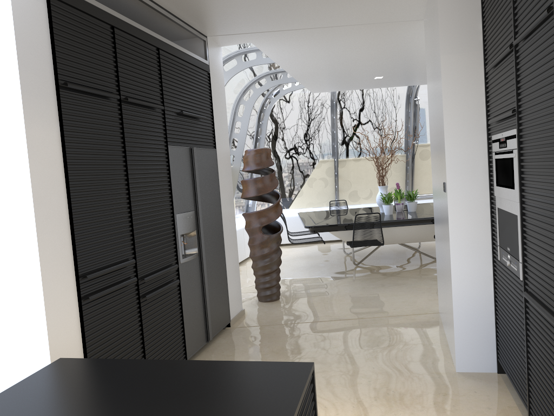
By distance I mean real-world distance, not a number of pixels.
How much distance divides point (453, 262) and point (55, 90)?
9.05 ft

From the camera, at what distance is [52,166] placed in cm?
253

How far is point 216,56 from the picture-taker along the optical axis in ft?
16.2

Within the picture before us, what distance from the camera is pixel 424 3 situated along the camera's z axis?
421 cm

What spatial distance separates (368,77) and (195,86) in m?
3.86

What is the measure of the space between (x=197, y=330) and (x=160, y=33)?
274 centimetres

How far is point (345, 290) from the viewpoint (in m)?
6.00

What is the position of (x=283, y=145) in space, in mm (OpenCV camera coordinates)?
(142, -1312, 10070)

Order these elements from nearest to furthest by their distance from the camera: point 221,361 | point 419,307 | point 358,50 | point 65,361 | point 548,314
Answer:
1. point 221,361
2. point 65,361
3. point 548,314
4. point 419,307
5. point 358,50

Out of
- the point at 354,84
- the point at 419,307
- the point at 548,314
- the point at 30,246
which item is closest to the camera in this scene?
the point at 548,314

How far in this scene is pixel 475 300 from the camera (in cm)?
338

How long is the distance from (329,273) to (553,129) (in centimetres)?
523

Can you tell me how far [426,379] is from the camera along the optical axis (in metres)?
3.36

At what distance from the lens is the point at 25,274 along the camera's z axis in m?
2.43

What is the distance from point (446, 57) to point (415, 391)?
2.27m

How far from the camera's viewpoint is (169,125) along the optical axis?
383 centimetres

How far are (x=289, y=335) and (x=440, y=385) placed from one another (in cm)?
160

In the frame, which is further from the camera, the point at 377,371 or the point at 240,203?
the point at 240,203

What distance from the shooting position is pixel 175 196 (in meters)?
3.86

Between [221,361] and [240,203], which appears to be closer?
[221,361]

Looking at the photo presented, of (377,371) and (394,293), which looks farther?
(394,293)

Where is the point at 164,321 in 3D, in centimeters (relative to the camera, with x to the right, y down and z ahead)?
(-84, 84, 357)

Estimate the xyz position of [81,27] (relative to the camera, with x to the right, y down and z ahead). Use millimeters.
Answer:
(-1149, -1057, 2819)
